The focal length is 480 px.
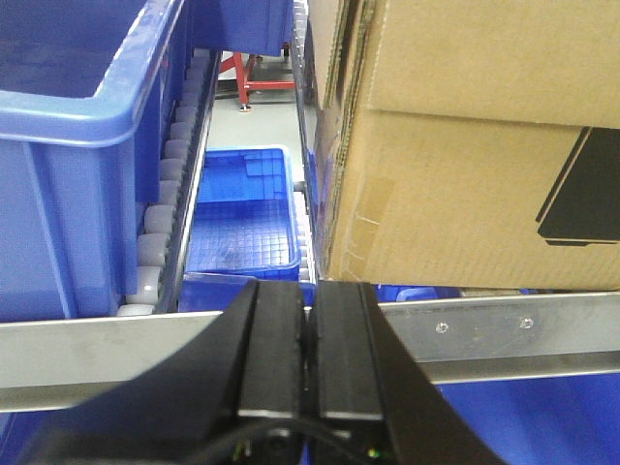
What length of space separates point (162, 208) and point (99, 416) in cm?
35.8

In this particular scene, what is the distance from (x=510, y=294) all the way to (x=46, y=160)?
0.298 m

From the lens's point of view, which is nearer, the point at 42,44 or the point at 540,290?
the point at 540,290

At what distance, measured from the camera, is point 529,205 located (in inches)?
11.26

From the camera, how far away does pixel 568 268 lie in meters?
0.326

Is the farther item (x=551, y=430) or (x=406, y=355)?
(x=551, y=430)

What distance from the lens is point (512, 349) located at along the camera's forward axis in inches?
14.17

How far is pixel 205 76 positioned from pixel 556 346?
1.660 feet

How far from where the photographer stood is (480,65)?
21.5 cm

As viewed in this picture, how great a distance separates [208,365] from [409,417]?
3.2 centimetres

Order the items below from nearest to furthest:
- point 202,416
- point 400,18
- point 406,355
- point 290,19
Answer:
point 202,416
point 406,355
point 400,18
point 290,19

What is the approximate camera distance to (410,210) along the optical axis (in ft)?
0.927

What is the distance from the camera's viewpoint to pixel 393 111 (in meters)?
0.238

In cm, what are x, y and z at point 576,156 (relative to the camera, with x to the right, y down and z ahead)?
(15.2, -3.0, 26.3)

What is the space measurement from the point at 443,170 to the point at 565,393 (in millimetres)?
814

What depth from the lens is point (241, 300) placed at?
0.104 meters

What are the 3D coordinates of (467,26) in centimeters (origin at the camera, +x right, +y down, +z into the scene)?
(7.2, -7.8, 20.5)

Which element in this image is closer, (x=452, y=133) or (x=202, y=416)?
(x=202, y=416)

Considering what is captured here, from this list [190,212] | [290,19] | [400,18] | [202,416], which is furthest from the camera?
[290,19]

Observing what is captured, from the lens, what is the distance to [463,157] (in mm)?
260

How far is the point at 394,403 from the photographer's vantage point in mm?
74

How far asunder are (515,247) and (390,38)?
0.564ft

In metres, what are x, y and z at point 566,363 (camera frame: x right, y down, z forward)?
(0.216, 0.123, 0.389)
